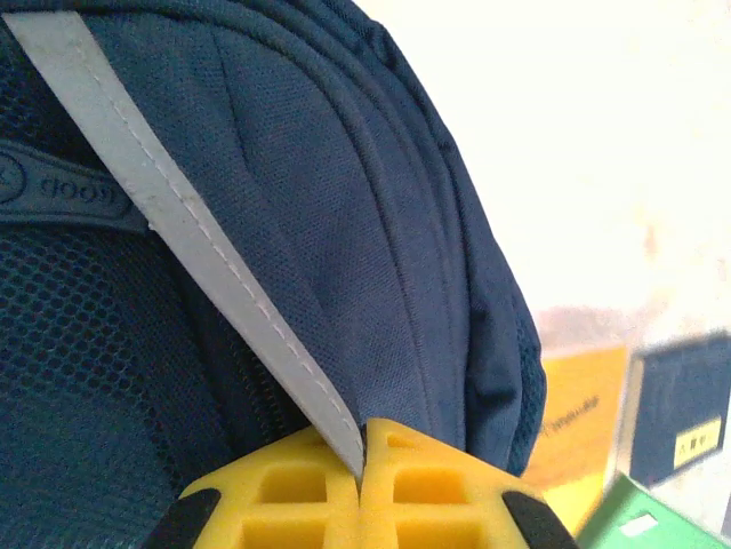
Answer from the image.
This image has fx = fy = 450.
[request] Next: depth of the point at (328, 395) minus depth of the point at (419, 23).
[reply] -14.4 centimeters
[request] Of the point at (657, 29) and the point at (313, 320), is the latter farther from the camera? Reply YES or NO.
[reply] NO
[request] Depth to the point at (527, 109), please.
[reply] 26.2 centimeters
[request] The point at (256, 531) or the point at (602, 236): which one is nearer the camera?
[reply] the point at (256, 531)
